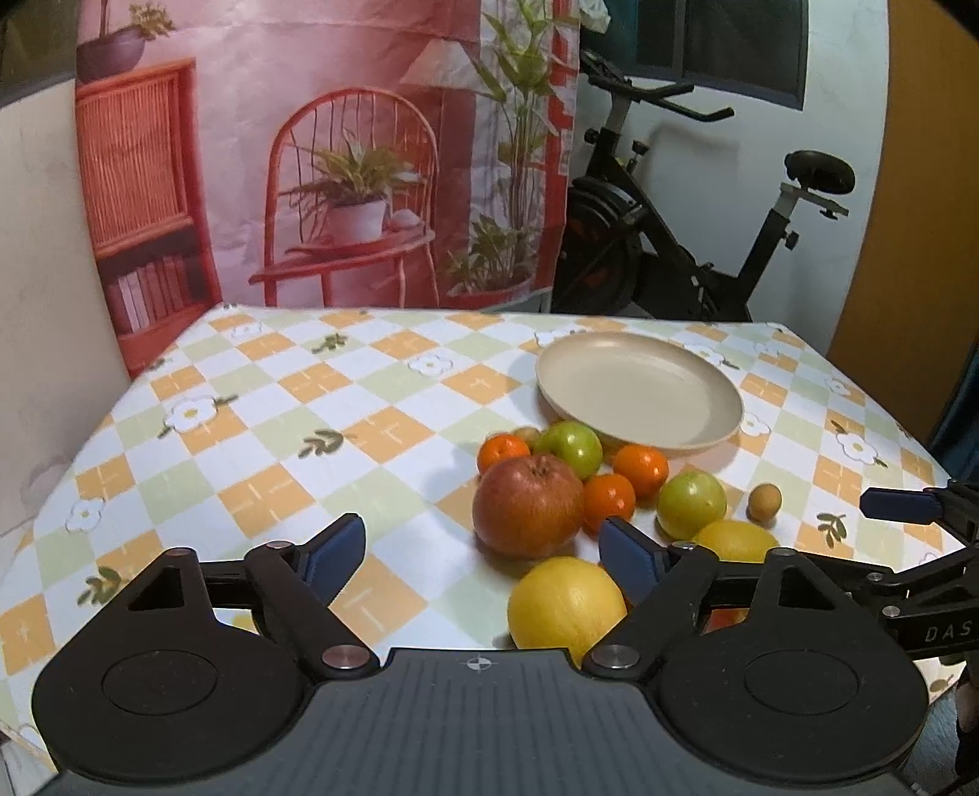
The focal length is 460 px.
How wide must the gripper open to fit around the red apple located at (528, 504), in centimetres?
I'd put it at 6.3 cm.

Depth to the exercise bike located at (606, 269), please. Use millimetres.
Approximately 1400 mm.

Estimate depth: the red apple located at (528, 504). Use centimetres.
Its depth is about 23.5 cm.

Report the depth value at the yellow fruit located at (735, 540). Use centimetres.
About 21.1 cm.

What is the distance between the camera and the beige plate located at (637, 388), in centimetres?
Around 42.1 cm.

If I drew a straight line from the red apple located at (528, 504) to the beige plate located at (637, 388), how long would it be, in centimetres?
Approximately 23.6 cm.

